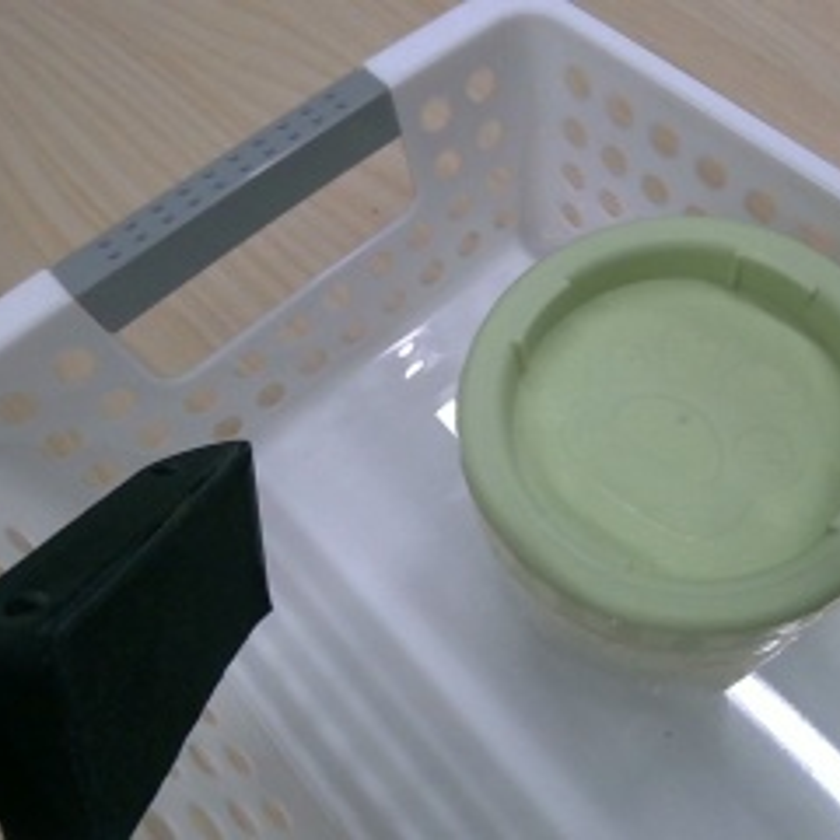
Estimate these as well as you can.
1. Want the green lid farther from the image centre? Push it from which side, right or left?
Left
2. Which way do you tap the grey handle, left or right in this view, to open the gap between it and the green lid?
Left
